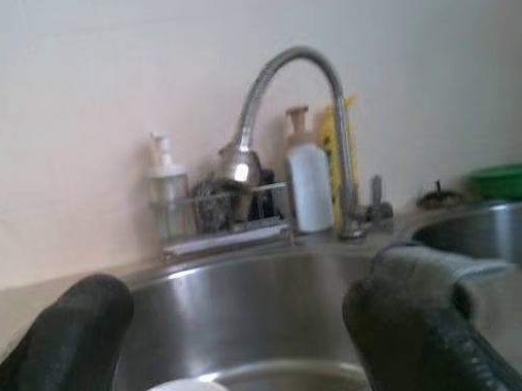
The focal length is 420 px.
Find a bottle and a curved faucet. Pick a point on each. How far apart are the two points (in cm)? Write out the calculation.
Bottle: at (169, 179), depth ~ 58.0 cm
Curved faucet: at (237, 160), depth ~ 40.3 cm
Offset across the image ~ 8.4 cm
Depth offset = 58.0 - 40.3 = 17.7 cm
Straight-line distance = sqrt(offset across the image**2 + depth offset**2) = sqrt(8.4**2 + 17.7**2) = 19.6 cm
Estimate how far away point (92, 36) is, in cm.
58.3
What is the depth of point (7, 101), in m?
0.577
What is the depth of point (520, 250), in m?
0.602
